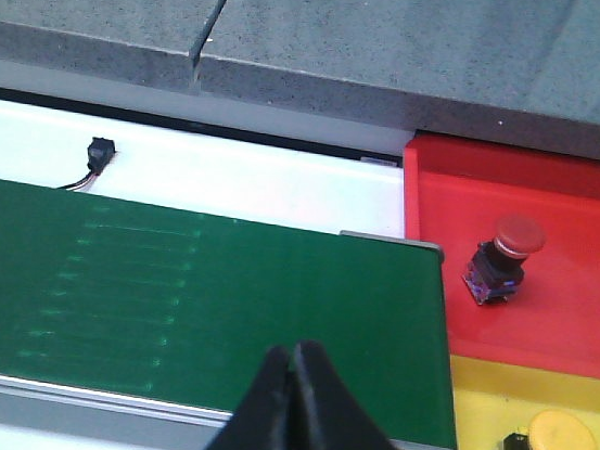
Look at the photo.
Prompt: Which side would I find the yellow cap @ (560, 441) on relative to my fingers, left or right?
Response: Right.

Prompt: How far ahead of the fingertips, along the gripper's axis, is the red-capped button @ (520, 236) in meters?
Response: 0.266 m.

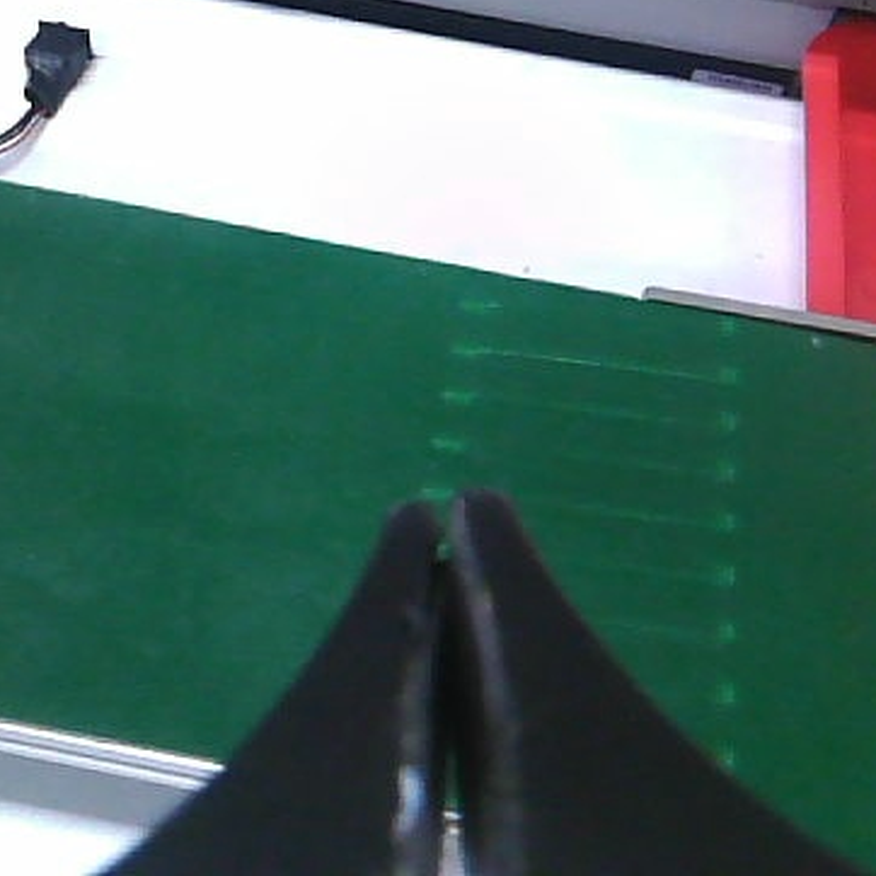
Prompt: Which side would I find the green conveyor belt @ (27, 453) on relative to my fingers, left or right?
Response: Left.

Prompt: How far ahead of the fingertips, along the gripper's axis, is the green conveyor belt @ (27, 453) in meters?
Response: 0.171 m.

